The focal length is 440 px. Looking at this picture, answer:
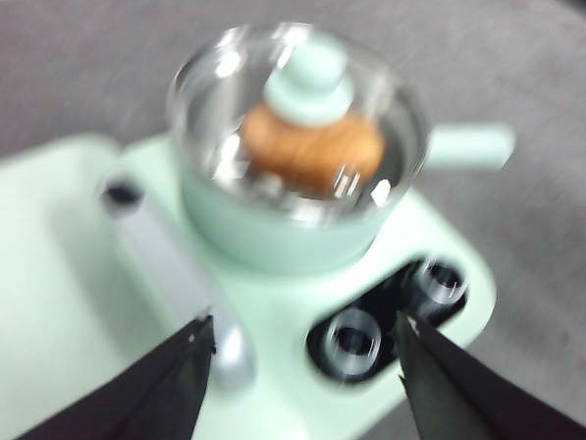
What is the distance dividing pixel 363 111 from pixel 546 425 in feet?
0.889

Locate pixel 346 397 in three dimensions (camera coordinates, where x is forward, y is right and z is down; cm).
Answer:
(26.9, 3.3, 10.7)

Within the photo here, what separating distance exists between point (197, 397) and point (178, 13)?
52.3 centimetres

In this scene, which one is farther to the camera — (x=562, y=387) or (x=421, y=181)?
(x=421, y=181)

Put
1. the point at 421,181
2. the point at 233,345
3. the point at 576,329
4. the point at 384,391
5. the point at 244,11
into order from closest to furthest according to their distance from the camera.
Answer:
1. the point at 233,345
2. the point at 384,391
3. the point at 576,329
4. the point at 421,181
5. the point at 244,11

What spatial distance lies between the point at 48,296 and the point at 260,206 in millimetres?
125

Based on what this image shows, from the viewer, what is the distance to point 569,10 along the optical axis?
2.270ft

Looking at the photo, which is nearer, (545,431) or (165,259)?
(545,431)

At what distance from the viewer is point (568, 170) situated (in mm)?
492

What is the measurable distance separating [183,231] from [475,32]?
1.705 ft

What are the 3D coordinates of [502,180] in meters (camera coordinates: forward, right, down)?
(0.469, 0.222, -0.042)

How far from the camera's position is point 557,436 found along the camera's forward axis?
0.066 metres

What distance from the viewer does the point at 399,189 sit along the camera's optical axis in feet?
0.821

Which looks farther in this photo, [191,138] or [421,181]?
[421,181]

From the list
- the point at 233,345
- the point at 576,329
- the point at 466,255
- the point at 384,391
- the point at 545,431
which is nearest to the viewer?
the point at 545,431

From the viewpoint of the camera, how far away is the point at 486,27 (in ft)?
2.045

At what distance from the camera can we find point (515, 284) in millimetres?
400

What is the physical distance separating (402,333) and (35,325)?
8.02 inches

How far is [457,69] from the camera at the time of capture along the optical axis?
560mm

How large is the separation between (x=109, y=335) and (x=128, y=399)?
17.3 centimetres

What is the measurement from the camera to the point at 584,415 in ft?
1.127

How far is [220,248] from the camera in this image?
0.947 ft

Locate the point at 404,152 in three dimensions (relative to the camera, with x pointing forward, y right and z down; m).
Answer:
(0.285, 0.072, -0.043)
